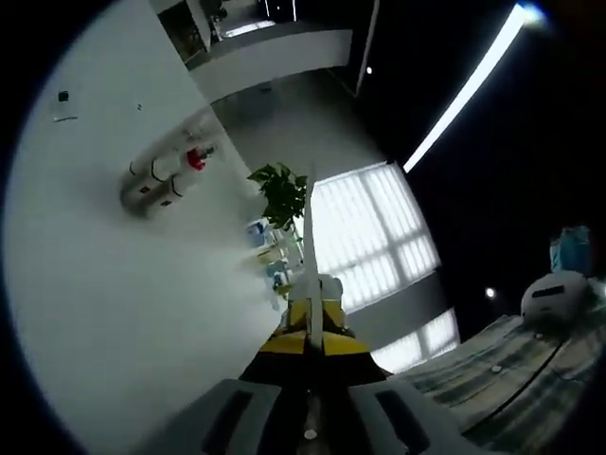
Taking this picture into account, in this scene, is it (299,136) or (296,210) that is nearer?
(296,210)

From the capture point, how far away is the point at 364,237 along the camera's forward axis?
2497 mm

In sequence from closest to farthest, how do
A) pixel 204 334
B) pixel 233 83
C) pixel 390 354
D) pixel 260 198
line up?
pixel 204 334 < pixel 260 198 < pixel 233 83 < pixel 390 354

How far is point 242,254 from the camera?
716mm

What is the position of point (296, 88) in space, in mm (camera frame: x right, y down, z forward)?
(-256, -2573, 2682)

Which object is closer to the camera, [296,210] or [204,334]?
[204,334]

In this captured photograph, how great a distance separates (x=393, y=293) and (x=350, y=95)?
10.589ft

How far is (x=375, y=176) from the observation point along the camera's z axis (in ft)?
8.54

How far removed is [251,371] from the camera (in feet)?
0.22

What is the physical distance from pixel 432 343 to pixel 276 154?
361.1 cm

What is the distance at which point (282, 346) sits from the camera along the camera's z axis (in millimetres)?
89

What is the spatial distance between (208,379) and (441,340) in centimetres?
335.7

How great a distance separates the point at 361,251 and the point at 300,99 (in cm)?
256.9

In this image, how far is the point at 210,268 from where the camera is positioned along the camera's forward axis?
0.43 metres

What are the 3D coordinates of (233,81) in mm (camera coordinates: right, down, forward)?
(-1015, -2056, 1825)

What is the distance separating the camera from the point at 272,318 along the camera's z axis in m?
0.75

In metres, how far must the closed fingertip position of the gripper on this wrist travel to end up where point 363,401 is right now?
0.08

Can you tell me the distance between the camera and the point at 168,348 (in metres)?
0.20

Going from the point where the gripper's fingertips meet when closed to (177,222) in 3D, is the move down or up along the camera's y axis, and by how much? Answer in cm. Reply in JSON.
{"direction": "up", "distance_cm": 8.8}

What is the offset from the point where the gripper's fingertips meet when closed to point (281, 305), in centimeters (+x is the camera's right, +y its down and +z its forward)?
(-15.0, 27.9, 84.0)

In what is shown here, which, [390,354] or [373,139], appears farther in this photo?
[373,139]

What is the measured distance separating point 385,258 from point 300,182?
1789 millimetres

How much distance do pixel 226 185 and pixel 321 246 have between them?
5.826ft

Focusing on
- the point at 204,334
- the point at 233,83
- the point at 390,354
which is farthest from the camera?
the point at 390,354

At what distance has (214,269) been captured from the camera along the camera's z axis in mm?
453

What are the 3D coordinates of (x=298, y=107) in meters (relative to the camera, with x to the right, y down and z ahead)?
(-0.207, -2.076, 2.638)

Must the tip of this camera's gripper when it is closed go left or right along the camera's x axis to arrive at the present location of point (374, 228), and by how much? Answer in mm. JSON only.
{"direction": "right", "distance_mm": 815}
